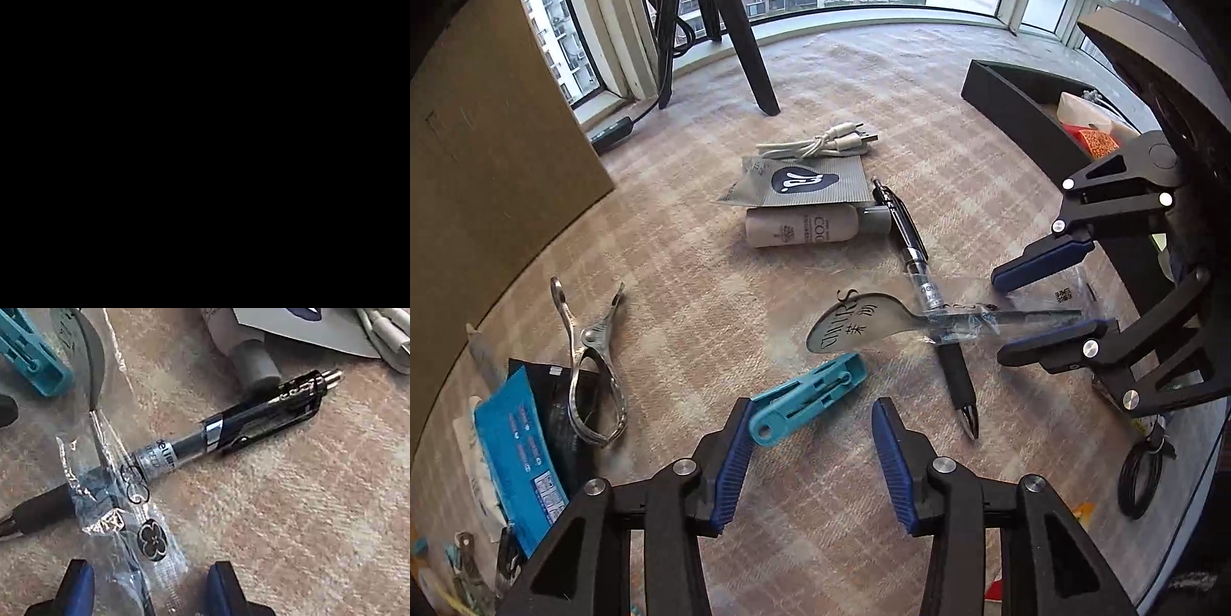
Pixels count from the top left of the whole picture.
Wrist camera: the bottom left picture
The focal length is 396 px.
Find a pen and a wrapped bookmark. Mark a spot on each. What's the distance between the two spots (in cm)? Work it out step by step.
Pen: at (174, 451), depth ~ 13.3 cm
Wrapped bookmark: at (143, 554), depth ~ 12.9 cm
Difference across the image ~ 3.6 cm
Depth difference = 13.3 - 12.9 = 0.4 cm
Distance = sqrt(difference across the image**2 + depth difference**2) = sqrt(3.6**2 + 0.4**2) = 3.6 cm
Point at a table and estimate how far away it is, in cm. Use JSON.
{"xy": [405, 522], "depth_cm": 12.6}
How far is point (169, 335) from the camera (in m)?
0.156
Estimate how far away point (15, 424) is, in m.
0.151
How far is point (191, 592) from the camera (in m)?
0.127
